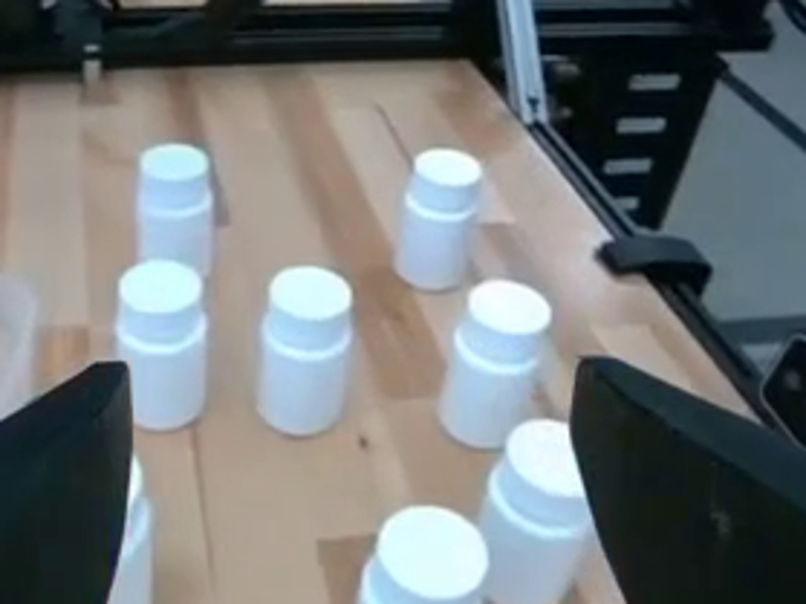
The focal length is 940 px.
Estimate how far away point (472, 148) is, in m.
0.665
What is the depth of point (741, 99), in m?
2.764
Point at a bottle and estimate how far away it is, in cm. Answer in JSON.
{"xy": [423, 576], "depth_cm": 29.2}
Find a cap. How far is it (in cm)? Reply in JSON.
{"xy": [307, 299], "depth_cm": 40.0}
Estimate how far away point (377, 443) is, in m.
0.428
